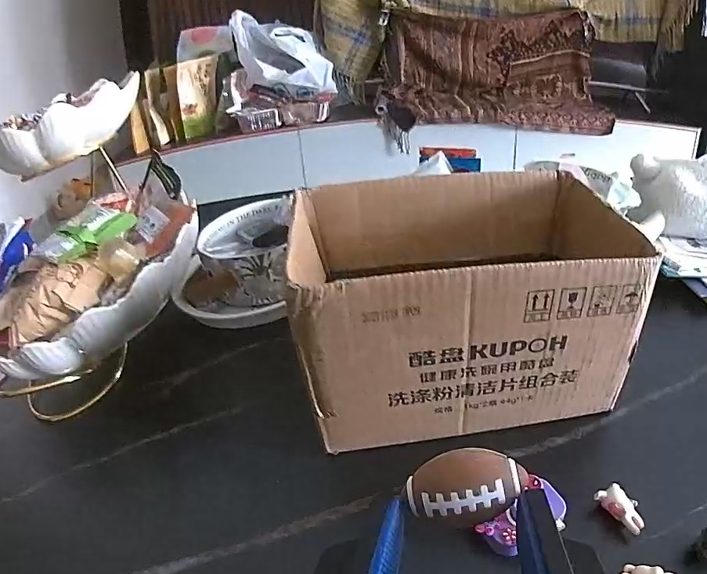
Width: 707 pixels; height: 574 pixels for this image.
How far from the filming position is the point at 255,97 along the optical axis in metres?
1.465

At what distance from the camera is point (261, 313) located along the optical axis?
50.2 centimetres

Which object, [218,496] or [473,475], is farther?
[218,496]

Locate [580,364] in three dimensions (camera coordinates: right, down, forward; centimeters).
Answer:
(15.6, 5.1, 30.5)

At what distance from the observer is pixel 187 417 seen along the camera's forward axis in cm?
40.7

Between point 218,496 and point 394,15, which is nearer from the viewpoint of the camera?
point 218,496

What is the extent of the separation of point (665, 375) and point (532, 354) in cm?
18.0

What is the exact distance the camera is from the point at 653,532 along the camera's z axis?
24.6cm

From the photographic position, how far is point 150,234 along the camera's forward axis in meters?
0.458

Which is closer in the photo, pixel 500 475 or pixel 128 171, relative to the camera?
pixel 500 475

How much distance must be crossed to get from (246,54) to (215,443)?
4.464 feet

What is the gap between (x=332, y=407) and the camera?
316mm

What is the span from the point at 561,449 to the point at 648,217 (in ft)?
1.149

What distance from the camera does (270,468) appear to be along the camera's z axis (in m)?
0.349

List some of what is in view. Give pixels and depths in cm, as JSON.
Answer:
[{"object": "dark bench", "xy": [144, 478], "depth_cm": 35.4}]

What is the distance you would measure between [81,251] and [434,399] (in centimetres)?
35.8

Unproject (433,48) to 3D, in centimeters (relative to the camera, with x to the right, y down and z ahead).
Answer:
(21.7, -79.4, 144.3)

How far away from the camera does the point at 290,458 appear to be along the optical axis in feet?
1.159
